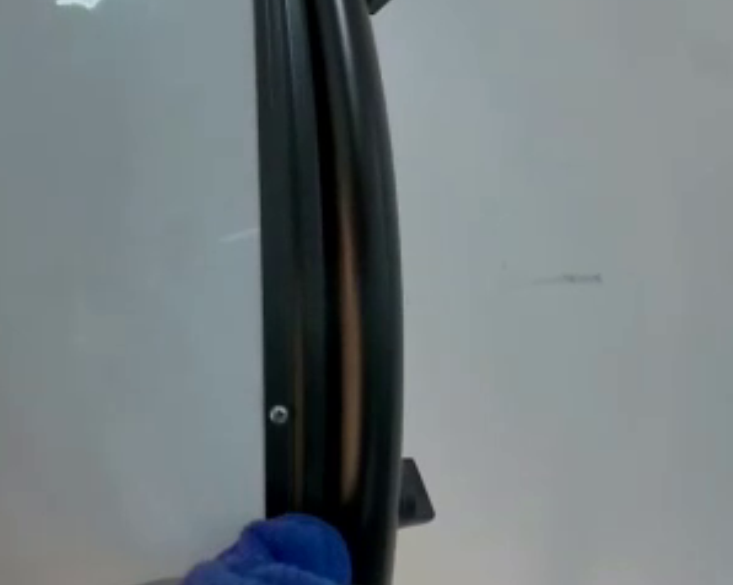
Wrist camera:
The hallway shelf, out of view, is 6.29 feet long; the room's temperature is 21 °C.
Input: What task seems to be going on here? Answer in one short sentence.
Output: It looks like a long black handle or bar is being wiped down.
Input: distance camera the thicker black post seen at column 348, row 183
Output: Somewhere near 13.1 cm.
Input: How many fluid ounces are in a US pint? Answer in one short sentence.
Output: A US pint has 16 US fluid ounces.
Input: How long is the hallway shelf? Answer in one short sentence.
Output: The hallway shelf is 6.29 feet long.
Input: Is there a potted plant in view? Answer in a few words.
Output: No, there's no plant.
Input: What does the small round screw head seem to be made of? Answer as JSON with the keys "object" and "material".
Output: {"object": "screw head", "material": "metal"}
